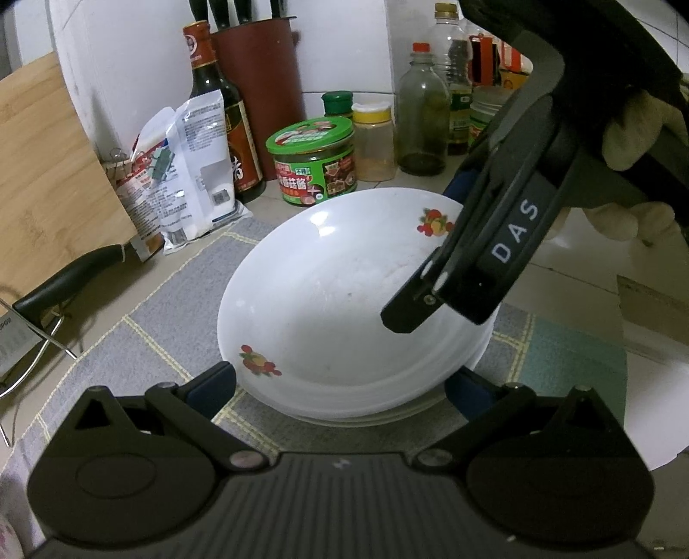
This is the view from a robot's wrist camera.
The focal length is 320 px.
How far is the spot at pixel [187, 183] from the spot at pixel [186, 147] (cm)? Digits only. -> 4.1
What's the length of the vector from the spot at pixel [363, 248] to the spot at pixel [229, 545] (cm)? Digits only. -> 21.2
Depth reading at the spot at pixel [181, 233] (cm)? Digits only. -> 32.5
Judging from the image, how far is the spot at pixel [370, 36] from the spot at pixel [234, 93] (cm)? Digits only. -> 18.4
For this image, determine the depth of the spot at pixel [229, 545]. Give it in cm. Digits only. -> 3.5
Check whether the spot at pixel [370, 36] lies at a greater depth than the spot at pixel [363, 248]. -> yep
